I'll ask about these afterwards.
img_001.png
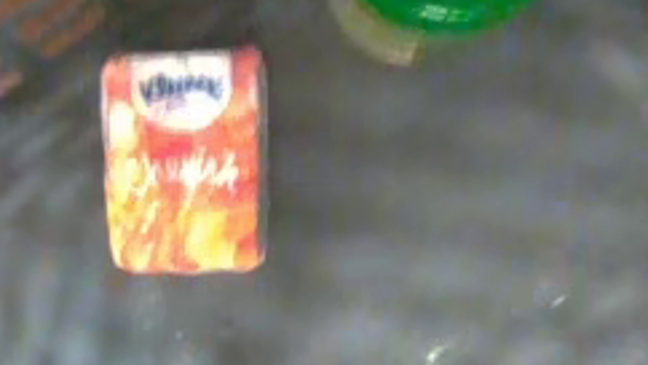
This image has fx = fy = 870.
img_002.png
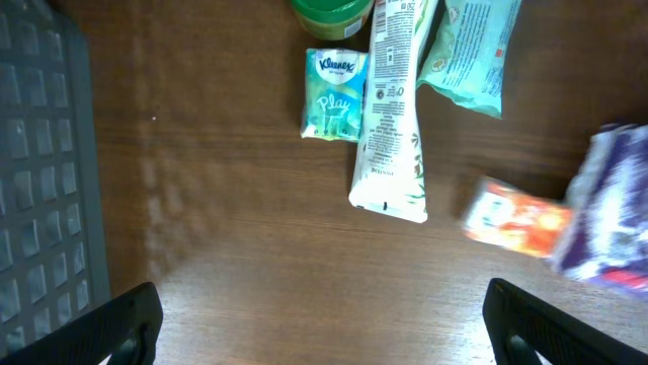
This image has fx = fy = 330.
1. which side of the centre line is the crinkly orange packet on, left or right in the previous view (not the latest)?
left
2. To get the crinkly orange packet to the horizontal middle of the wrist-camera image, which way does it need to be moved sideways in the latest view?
left
